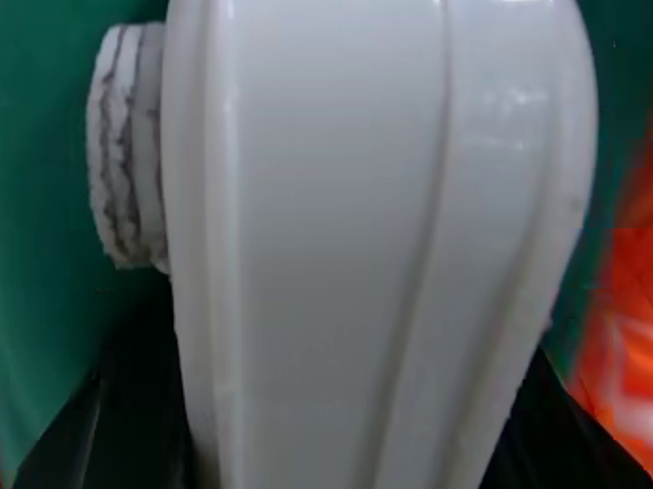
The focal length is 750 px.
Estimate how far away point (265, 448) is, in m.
0.061
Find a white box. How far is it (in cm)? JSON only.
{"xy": [374, 238], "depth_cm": 5.5}
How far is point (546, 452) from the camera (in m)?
0.063
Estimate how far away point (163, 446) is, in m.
0.063
